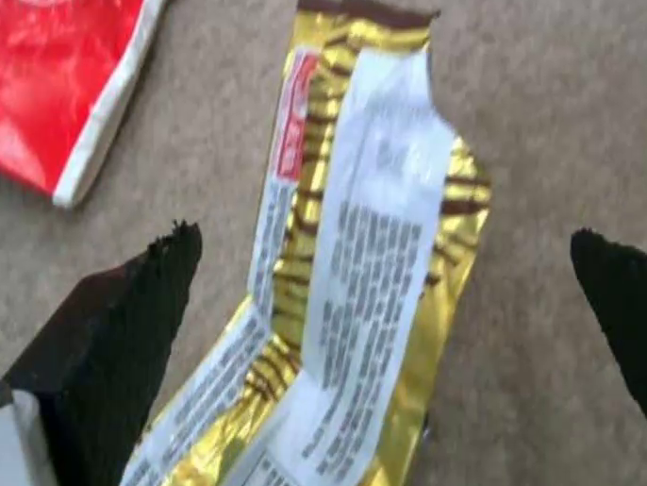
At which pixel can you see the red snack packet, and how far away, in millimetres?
(29,24), 216 millimetres
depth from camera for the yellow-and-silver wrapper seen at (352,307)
About 143 millimetres
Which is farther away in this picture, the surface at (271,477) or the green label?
No green label visible
